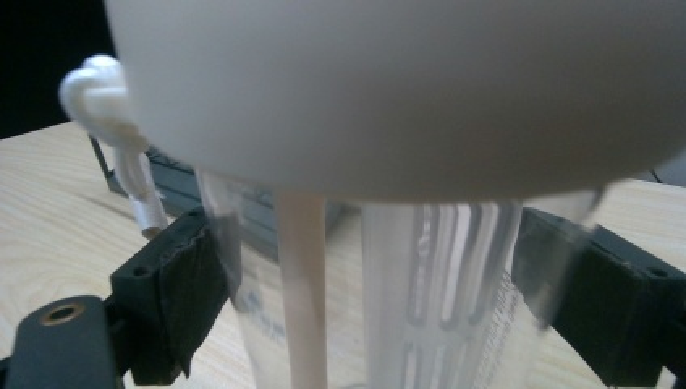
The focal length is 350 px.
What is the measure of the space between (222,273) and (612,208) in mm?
334

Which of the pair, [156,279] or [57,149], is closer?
[156,279]

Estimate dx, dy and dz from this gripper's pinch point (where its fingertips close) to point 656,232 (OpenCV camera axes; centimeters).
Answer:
(23.0, 2.3, 15.3)

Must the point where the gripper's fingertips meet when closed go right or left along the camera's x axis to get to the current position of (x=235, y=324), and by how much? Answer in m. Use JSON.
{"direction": "left", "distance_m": 0.070}

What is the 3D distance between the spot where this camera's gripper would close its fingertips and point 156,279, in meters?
0.07

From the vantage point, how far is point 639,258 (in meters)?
0.07

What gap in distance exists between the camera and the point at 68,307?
60 millimetres

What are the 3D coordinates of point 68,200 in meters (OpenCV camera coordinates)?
(-0.257, 0.006, 0.328)

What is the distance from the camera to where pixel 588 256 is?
0.233 ft

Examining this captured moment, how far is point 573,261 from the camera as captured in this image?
7.4 centimetres

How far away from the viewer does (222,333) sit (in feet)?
0.64

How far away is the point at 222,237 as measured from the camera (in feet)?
0.26

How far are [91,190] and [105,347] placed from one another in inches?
14.25

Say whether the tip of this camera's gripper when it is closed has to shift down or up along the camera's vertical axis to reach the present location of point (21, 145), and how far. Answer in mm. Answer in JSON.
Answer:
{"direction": "up", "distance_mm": 70}

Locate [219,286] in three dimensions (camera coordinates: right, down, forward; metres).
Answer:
(-0.029, 0.021, 0.082)

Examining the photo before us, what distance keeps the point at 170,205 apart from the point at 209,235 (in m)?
0.24

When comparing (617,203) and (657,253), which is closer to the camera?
(657,253)

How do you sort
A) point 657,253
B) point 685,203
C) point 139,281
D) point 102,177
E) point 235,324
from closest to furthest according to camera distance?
1. point 139,281
2. point 235,324
3. point 657,253
4. point 685,203
5. point 102,177

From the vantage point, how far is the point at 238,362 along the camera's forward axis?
7.09 inches

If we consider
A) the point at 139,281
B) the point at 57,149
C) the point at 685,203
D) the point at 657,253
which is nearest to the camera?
the point at 139,281

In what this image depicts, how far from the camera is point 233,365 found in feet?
0.59

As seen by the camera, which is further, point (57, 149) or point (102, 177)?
point (57, 149)

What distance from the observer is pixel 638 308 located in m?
0.06

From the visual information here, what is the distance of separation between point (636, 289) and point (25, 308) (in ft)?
0.97

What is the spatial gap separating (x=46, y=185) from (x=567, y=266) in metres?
0.45

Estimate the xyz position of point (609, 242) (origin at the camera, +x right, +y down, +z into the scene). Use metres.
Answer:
(0.055, 0.010, 0.071)

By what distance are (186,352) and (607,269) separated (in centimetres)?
8.4
